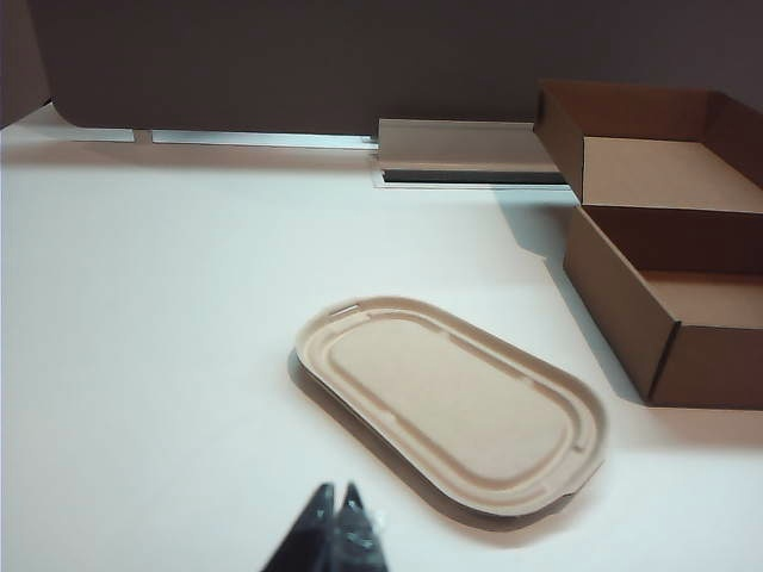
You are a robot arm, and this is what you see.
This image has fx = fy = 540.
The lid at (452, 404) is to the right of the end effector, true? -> yep
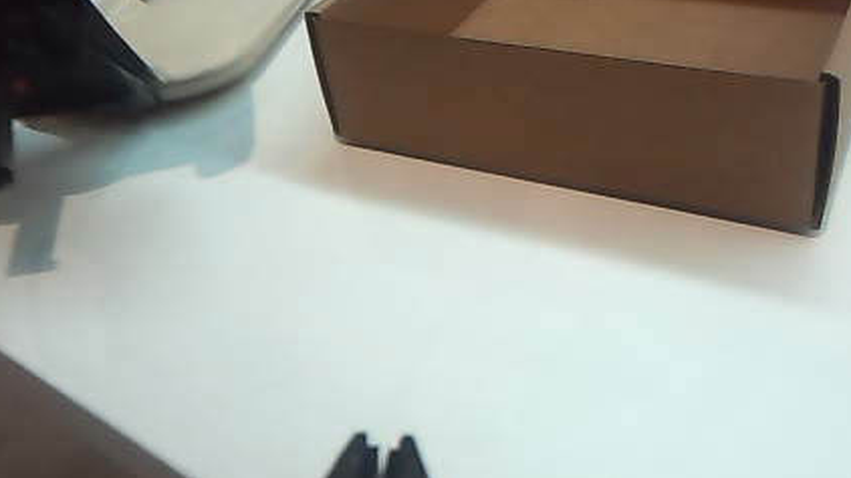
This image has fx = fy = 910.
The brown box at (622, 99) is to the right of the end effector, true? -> yep
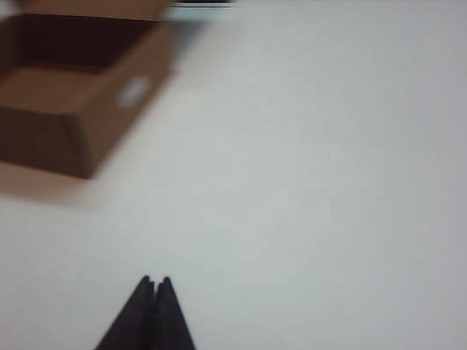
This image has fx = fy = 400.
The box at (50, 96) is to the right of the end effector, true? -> nope
